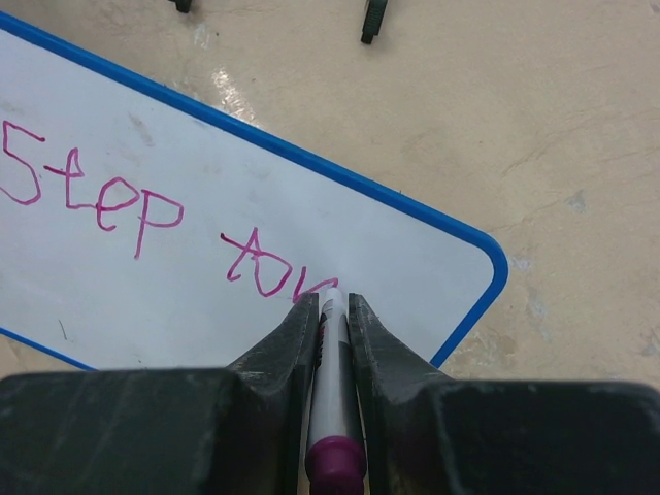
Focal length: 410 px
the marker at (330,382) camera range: 9.8 cm
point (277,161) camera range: 17.3 cm
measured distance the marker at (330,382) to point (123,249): 16.6 cm
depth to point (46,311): 25.6 cm
